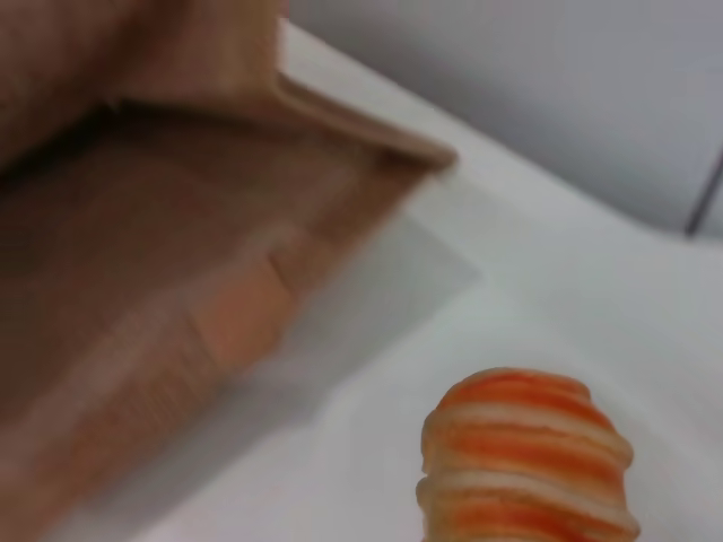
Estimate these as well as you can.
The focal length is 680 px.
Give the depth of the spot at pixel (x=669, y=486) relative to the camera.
26.3 centimetres
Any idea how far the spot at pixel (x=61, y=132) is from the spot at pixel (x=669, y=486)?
32.6 centimetres
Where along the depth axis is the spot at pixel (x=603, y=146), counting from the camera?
36.2 centimetres
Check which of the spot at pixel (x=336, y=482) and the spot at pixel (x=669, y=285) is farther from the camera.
the spot at pixel (x=669, y=285)
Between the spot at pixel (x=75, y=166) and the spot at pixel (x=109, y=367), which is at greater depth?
the spot at pixel (x=75, y=166)
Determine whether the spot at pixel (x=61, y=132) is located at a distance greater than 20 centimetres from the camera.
yes
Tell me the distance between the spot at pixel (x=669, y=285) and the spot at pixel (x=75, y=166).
29.9 centimetres
